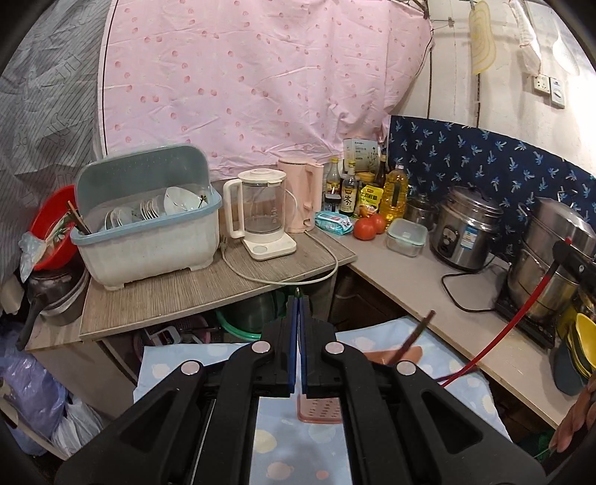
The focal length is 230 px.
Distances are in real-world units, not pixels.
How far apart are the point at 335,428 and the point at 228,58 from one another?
3.214 feet

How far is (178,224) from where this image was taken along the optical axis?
1.503 feet

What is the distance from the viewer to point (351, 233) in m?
0.863

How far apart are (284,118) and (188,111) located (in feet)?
1.142

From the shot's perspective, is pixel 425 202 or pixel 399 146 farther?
pixel 399 146

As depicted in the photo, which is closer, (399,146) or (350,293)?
(350,293)

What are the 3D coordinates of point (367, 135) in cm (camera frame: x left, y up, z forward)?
(-35.7, 55.5, 106.2)

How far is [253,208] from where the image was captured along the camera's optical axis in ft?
2.064

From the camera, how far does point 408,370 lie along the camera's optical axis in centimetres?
6.2

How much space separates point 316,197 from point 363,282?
11.79 inches

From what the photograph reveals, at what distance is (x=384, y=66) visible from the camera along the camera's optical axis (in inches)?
30.66

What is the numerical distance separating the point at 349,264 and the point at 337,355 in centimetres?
64.3

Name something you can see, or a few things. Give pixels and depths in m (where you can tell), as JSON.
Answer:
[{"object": "red chopstick", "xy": [499, 336]}, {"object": "brown chopstick", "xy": [416, 334], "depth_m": 0.267}, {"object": "rice cooker", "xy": [466, 231], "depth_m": 0.605}, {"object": "glass kettle", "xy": [261, 220]}, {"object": "blue dotted cloth", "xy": [179, 362]}, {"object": "holder", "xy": [320, 409], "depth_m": 0.275}]

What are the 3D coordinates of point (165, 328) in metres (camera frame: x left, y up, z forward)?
(0.463, -0.301, 0.661)

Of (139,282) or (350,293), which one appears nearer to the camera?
(139,282)

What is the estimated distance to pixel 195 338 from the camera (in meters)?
0.690

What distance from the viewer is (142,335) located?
0.615 m

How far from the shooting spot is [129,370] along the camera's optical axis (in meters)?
0.467
